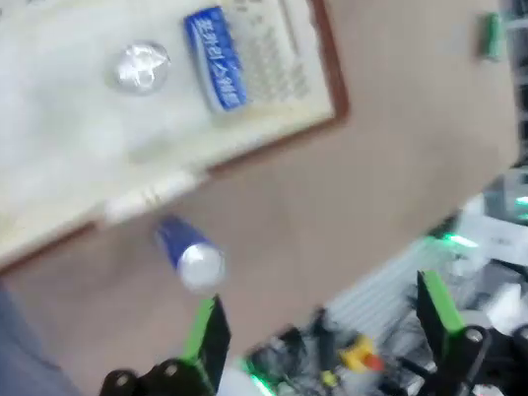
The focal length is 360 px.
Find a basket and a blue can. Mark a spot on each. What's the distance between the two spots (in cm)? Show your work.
Basket: pixel (319, 74), depth ≈ 31.8 cm
Blue can: pixel (219, 57), depth ≈ 39.8 cm
Difference across the image ≈ 12.7 cm
Depth difference = 39.8 - 31.8 = 8.0 cm
Straight-line distance = √(difference across the image² + depth difference²) = √(12.7² + 8.0²) = 15.0 cm
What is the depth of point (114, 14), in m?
0.359
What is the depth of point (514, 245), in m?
0.864
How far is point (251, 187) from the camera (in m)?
0.513
